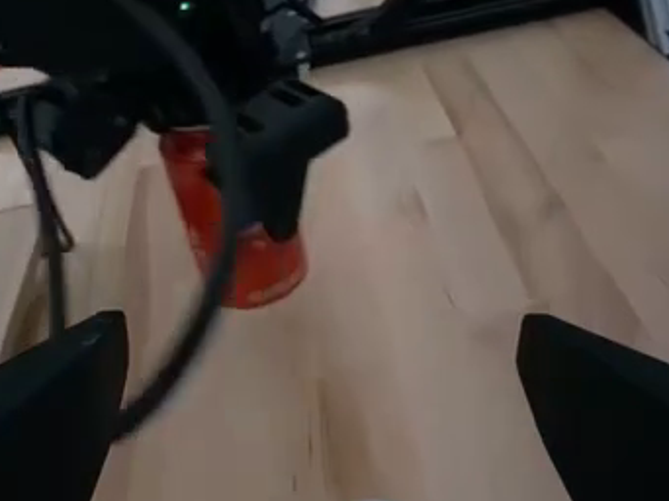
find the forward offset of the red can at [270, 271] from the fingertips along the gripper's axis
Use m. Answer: 0.236
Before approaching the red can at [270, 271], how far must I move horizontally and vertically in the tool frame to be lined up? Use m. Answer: left: 0.012, down: 0.087
